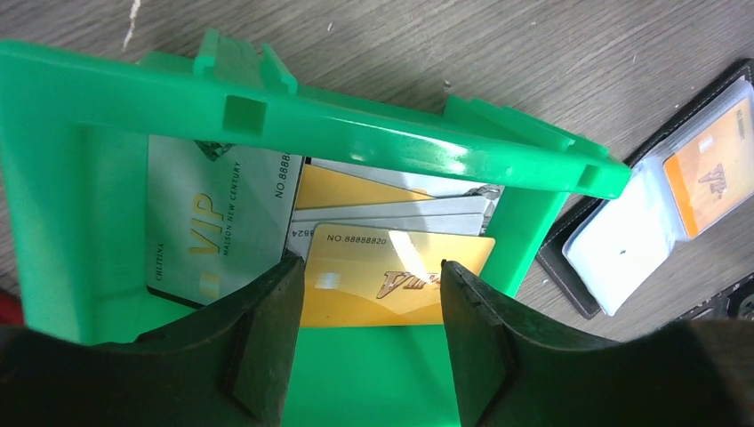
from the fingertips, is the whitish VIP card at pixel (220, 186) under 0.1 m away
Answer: Yes.
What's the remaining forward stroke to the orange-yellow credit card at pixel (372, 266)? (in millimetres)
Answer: About 6 mm, forward only.
